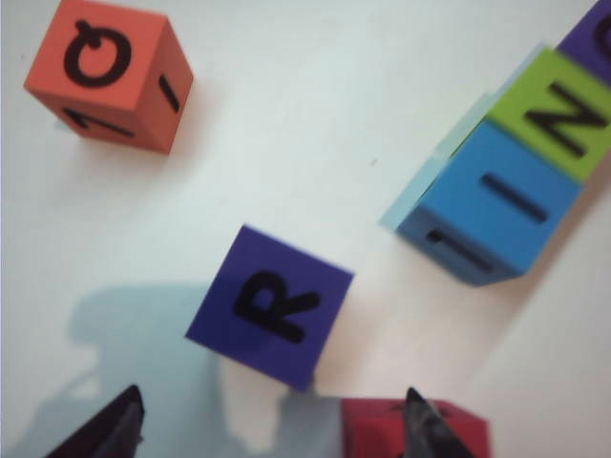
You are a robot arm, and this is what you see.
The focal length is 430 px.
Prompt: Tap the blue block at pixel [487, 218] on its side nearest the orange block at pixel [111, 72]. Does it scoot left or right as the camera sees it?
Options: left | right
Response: right

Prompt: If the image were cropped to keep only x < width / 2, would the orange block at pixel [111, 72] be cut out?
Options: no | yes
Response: no

